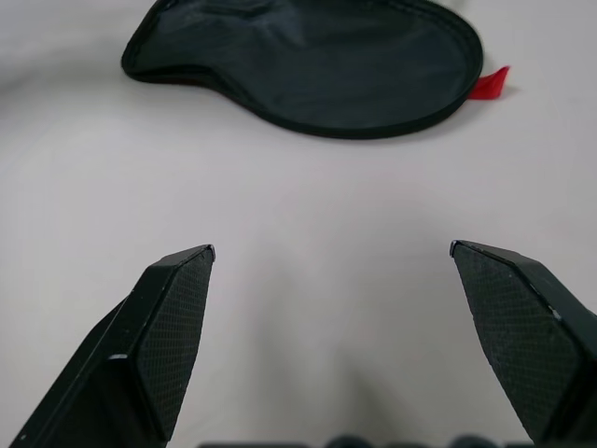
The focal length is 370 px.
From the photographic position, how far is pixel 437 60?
263 millimetres

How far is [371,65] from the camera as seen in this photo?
0.265 meters

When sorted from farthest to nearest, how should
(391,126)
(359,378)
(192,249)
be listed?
(391,126)
(359,378)
(192,249)

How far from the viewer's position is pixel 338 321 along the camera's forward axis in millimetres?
149

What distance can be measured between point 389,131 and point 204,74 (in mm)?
136

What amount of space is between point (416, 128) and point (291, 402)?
172mm

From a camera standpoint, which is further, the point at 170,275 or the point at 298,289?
the point at 298,289

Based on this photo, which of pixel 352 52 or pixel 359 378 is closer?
pixel 359 378

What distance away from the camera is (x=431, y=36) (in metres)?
0.280

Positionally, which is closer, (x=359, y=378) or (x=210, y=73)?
(x=359, y=378)

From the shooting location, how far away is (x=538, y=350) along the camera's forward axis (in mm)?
66

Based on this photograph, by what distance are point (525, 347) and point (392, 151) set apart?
163 mm

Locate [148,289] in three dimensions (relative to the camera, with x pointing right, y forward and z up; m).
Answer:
(-0.028, 0.071, -0.013)

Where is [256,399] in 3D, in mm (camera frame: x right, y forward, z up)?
(-13, 133, -64)

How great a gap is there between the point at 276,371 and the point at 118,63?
0.911 ft

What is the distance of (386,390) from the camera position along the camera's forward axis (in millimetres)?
132

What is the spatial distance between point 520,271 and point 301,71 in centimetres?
22.8

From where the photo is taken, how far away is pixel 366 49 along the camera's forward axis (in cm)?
27.7

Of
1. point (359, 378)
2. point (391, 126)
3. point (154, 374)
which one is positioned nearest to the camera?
point (154, 374)

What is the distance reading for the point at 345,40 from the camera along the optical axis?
0.284m

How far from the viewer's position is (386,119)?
228 millimetres

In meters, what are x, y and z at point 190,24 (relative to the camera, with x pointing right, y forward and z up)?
(-0.085, 0.303, 0.165)
